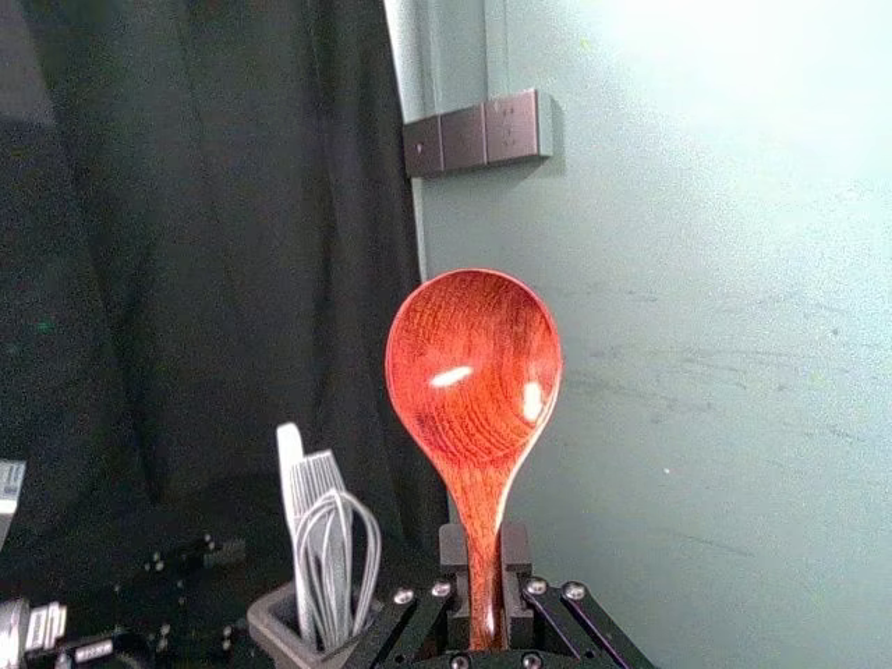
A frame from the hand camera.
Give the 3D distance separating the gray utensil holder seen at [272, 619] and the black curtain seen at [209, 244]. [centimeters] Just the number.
64.2
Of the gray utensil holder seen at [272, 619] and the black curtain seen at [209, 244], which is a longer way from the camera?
black curtain
